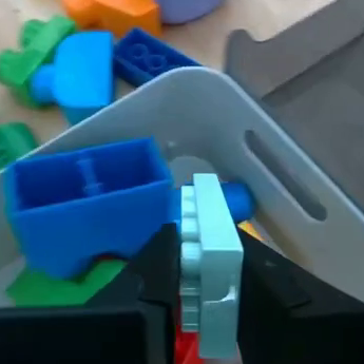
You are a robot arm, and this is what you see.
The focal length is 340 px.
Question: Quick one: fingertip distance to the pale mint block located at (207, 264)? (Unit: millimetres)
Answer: 32 millimetres

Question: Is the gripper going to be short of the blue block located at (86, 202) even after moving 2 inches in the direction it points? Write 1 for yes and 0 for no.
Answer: 0

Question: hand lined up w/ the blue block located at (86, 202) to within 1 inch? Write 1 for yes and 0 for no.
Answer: 0

